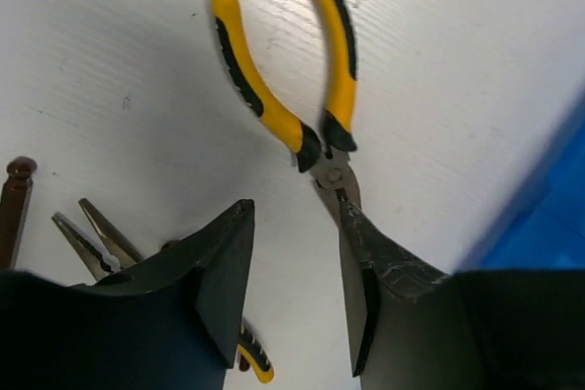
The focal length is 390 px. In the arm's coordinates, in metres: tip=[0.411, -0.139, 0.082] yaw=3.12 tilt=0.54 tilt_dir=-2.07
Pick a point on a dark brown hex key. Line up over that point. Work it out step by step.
Dark brown hex key: pixel (16, 189)
Going straight down, the gripper lands at: (266, 149)
Gap right in the picture ≈ -0.123 m
Gap up in the picture ≈ -0.009 m
Picture right, in the arm's axes = (cos(yaw), sin(yaw)) = (cos(3.12), sin(3.12)) = (-1.000, 0.022)
Picture up, in the arm's axes = (-sin(yaw), cos(yaw)) = (-0.022, -1.000)
Move = gap right × picture right + gap up × picture up = -0.123 × (-1.000, 0.022) + (-0.009) × (-0.022, -1.000) = (0.123, 0.006) m
New position = tip + move = (0.411, -0.139) + (0.123, 0.006) = (0.534, -0.133) m
Length of the move = √(0.123² + 0.006²) = 0.123 m
Lined up already (within 0.02 m)? 0.123 ≥ 0.02, so no
